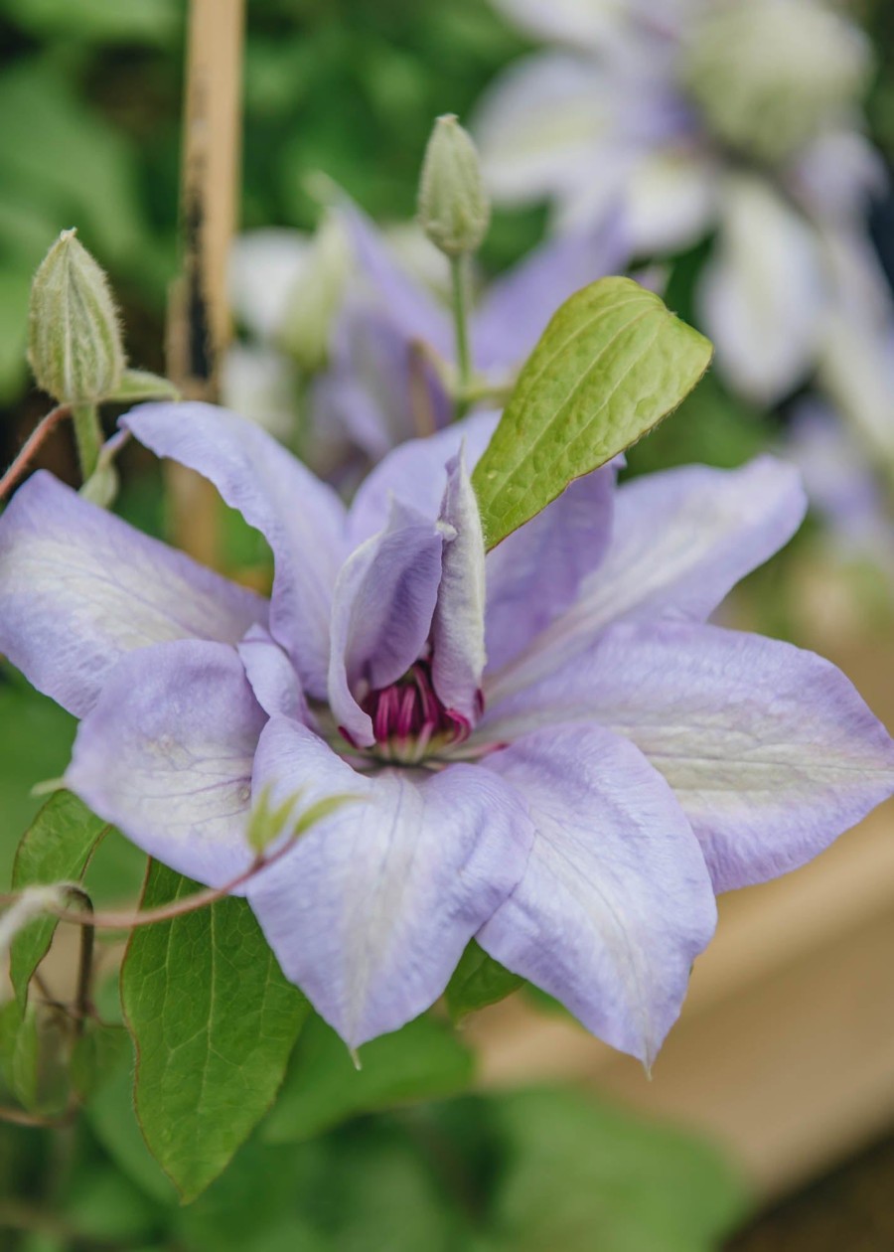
[request] Let me know the depth of the curled petal at (x=383, y=879).
a) 7 inches
b) 2 inches
c) 4 inches
d) 11 inches
[reply] d) 11 inches
[request] 22 inches — is the small green leaflet at (x=205, y=1029) closer than that to the camera?
a) Yes
b) No
[reply] a) Yes
[request] i need the depth for the green stem at (x=461, y=331)
a) 26 inches
b) 15 inches
[reply] b) 15 inches
[request] Which sits in front relative to the camera, the blurred purple flower at (x=397, y=332) or the folded petal at (x=602, y=885)?
a) the folded petal
b) the blurred purple flower
[reply] a) the folded petal
[request] how far away is the fuzzy green bud at (x=74, y=327) from the camera in this shot
a) 9 inches
b) 13 inches
c) 27 inches
d) 19 inches
[reply] b) 13 inches
[request] What's the depth of pixel (x=144, y=798) in this frame?
a) 11 inches
b) 7 inches
[reply] a) 11 inches
[request] Report the depth value at pixel (x=217, y=732).
a) 59 inches
b) 12 inches
c) 27 inches
[reply] b) 12 inches
[request] What's the distance from my viewpoint to pixel (x=505, y=145)?
a) 52 inches
b) 114 inches
c) 11 inches
d) 24 inches
[reply] d) 24 inches
